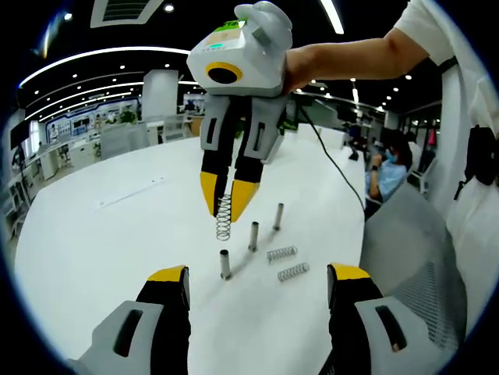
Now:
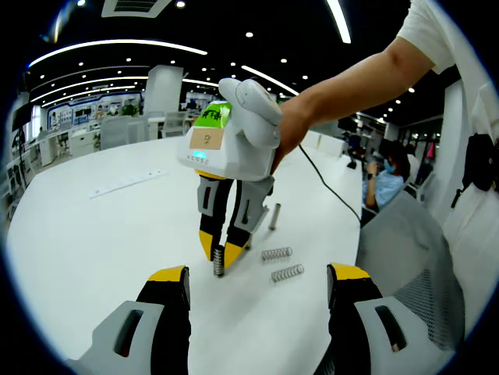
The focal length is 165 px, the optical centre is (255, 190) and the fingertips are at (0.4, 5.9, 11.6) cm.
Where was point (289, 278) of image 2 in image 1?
[295, 277]
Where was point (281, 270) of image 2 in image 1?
[287, 270]
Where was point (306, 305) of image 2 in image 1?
[311, 303]
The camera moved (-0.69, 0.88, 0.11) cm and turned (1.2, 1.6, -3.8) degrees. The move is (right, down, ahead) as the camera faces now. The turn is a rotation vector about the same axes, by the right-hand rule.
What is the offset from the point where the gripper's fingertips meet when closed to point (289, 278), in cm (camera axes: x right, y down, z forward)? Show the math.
In image 1: (295, 277)
Lens distortion: too large to triangulate
Depth by eye ~ 23.1 cm
Right of the camera ~ 5.3 cm
Down from the camera ~ 13.9 cm
Offset = (right, down, depth) - fingertips = (5.3, 13.9, 23.1) - (0.4, 5.9, 11.6) = (4.9, 8.0, 11.5) cm
Between the fingers? no
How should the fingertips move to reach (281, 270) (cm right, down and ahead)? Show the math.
In image 1: (287, 270)
Lens distortion: small
With the camera's turn undone = (287, 270) rotated by (-1.2, -1.6, 3.8) degrees = (277, 276)
Shift in y = 276 - 270 = 6 px, too small to triangulate
Depth by eye ~ 24.1 cm
Right of the camera ~ 4.2 cm
Down from the camera ~ 12.9 cm
Offset = (right, down, depth) - fingertips = (4.2, 12.9, 24.1) - (0.4, 5.9, 11.6) = (3.8, 7.0, 12.5) cm
Between the fingers? no
